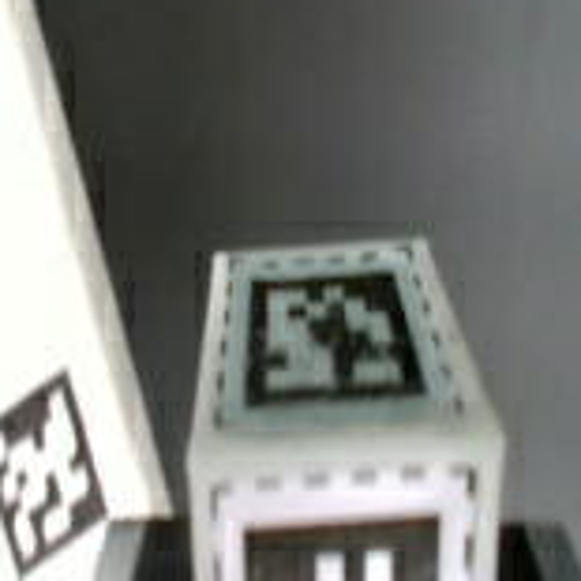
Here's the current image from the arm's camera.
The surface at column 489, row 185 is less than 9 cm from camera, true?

nope

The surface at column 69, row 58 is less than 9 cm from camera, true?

nope

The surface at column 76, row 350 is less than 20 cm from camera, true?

yep

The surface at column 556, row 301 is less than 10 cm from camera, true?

nope

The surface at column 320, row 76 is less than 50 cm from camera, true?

yep

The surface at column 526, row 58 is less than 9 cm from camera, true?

nope

